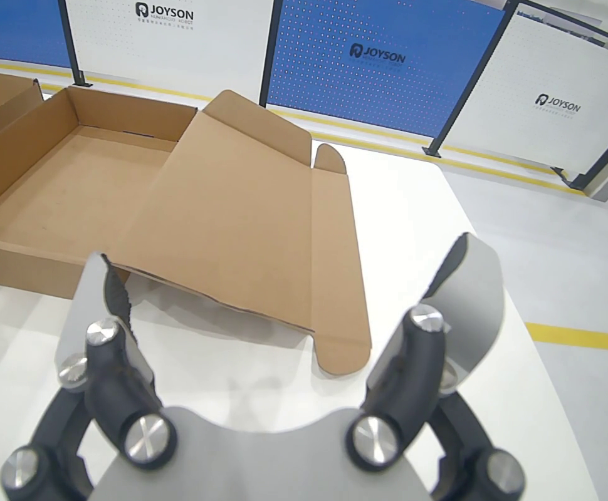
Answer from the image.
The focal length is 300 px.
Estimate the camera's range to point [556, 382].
around 1317mm
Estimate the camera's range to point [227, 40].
around 1982mm
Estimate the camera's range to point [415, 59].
around 2090mm
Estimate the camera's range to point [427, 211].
around 510mm
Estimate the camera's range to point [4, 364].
around 217mm
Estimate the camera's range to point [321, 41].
around 2002mm
